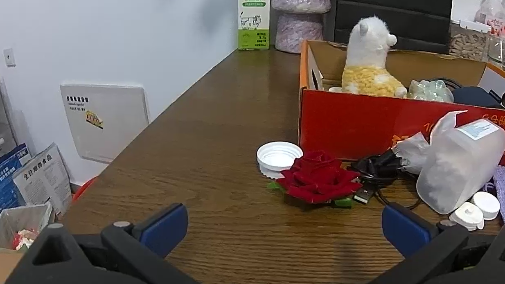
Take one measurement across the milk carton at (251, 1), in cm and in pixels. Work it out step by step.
Physical size ~ 7.1 cm
Edges: (238, 1), (270, 1)
Size in the image = 270 - 238 = 32 px
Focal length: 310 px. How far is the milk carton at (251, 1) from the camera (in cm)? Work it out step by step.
Distance = focal length * physical size / size in the image = 310 * 7.1 / 32 = 68.8 cm
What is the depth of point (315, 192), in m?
0.220
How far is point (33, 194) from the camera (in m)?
0.948
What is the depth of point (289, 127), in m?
0.363
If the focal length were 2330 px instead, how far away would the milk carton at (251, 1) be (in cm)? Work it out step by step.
Distance = focal length * physical size / size in the image = 2330 * 7.1 / 32 = 517.0 cm
